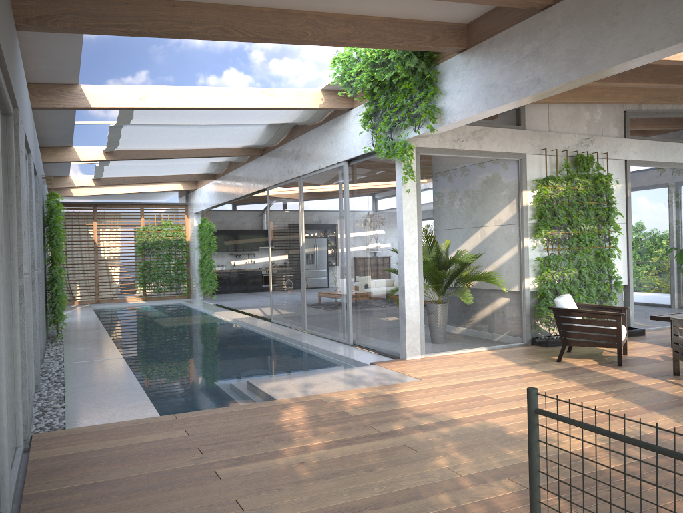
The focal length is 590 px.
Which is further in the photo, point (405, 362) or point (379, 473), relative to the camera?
point (405, 362)

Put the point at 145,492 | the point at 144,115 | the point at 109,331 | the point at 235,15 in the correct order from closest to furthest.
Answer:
the point at 145,492, the point at 235,15, the point at 144,115, the point at 109,331

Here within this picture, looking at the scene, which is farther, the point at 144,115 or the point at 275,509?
the point at 144,115

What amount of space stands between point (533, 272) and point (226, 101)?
478 centimetres

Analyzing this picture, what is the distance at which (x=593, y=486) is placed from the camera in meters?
3.33

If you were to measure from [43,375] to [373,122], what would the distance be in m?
5.20

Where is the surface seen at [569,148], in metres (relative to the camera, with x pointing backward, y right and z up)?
(-8.53, 3.29, 1.55)

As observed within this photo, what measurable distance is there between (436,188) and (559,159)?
2172mm

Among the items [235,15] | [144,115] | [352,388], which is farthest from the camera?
[144,115]

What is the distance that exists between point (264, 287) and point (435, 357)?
14.9 meters

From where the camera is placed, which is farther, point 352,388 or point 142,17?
point 352,388

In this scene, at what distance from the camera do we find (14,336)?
422cm

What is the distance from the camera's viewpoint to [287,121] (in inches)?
375

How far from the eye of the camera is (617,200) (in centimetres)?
883

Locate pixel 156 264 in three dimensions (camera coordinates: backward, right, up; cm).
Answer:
(-1897, -593, -27)

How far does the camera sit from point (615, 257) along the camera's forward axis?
8.78 meters

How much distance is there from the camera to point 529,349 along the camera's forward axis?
7895mm

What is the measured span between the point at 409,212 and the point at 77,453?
4626 millimetres

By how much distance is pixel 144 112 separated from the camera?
26.6 ft

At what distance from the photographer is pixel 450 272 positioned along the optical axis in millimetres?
7691

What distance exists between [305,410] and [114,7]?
3622mm

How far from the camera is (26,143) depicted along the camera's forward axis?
5.63 m

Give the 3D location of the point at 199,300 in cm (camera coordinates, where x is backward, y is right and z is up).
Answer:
(-1867, -447, -138)
